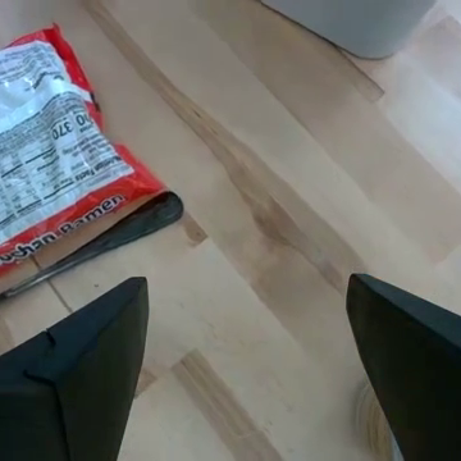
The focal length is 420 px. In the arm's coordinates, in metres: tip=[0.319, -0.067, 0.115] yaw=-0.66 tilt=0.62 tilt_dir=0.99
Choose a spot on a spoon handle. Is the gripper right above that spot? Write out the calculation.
Spoon handle: pixel (80, 254)
Going straight down, the gripper lands at: (251, 320)
Error right in the picture ≈ -0.097 m
Error up in the picture ≈ 0.037 m
Picture right, in the arm's axes = (cos(yaw), sin(yaw)) = (cos(-0.66), sin(-0.66)) = (0.790, -0.613)
Picture up, in the arm's axes = (-sin(yaw), cos(yaw)) = (0.613, 0.790)
Move = error right · picture right + error up · picture up = -0.097 · (0.790, -0.613) + 0.037 · (0.613, 0.790) = (-0.054, 0.089) m
Goal = tip + move = (0.319, -0.067) + (-0.054, 0.089) = (0.265, 0.022) m
Distance to move = √((-0.054)² + 0.089²) = 0.104 m
Lined up (within 0.02 m)? 0.104 ≥ 0.02, so no
